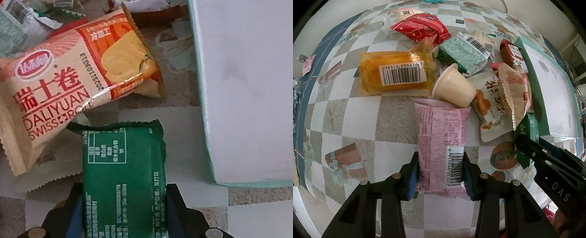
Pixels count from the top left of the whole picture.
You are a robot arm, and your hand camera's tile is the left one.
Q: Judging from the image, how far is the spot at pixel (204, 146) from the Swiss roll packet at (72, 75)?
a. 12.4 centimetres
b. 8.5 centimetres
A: b
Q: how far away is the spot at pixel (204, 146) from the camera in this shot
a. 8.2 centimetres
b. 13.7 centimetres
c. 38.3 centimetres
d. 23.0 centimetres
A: b
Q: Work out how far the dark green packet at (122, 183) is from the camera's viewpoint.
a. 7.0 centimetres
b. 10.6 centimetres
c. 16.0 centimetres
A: b
